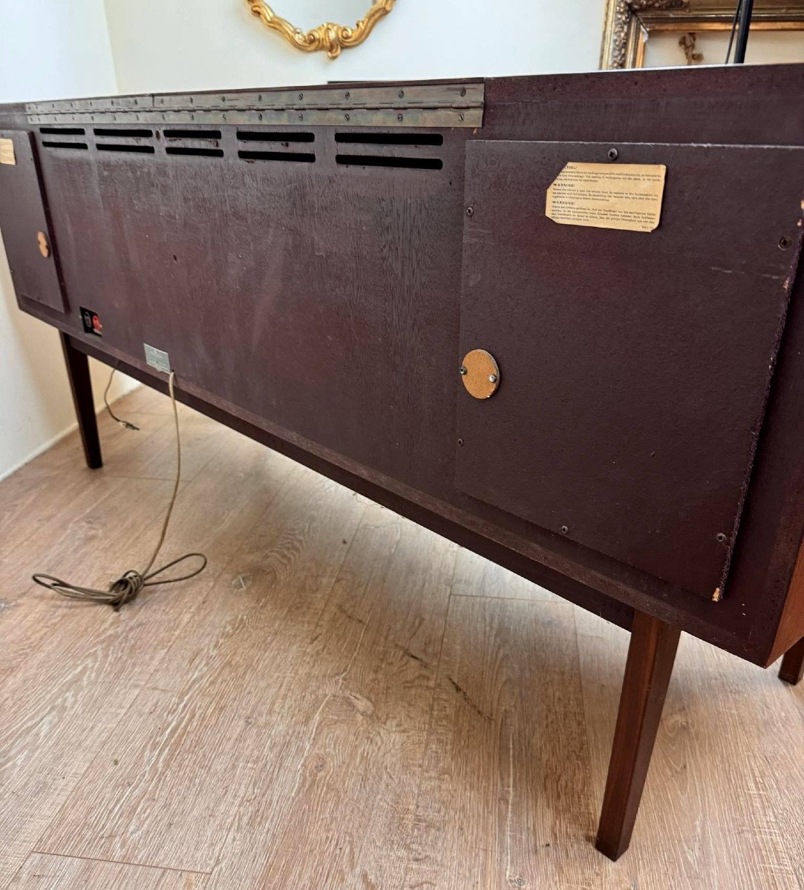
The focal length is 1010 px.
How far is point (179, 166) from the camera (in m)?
1.232
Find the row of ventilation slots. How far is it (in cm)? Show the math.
Position in the image: (260, 144)
Opposite edges: (39, 130), (442, 162)
Size in the image = √((442 - 39)² + (162 - 130)²) = 404 px
Real size ≈ 43.7 cm
Depth = focal length · real size / size in the image = 1010 · 43.7 / 404 = 109.2 cm
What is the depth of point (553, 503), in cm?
94.8
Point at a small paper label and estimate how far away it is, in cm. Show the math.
Position in the image: (608, 196)
Opposite edges: (547, 197), (663, 193)
Size in the image = √((663 - 547)² + (197 - 193)²) = 116 px
Real size ≈ 9.4 cm
Depth = focal length · real size / size in the image = 1010 · 9.4 / 116 = 81.8 cm
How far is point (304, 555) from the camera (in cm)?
164.2
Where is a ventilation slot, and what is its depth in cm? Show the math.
Position in the image: (390, 138)
Opposite edges: (335, 137), (443, 139)
Size in the image = √((443 - 335)² + (139 - 137)²) = 108 px
Real size ≈ 10.3 cm
Depth = focal length · real size / size in the image = 1010 · 10.3 / 108 = 96.3 cm
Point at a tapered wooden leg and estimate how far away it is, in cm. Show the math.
Position in the image: (636, 729)
Opposite edges: (609, 857), (656, 618)
Size in the image = √((656 - 609)² + (857 - 618)²) = 244 px
Real size ≈ 24.8 cm
Depth = focal length · real size / size in the image = 1010 · 24.8 / 244 = 102.7 cm
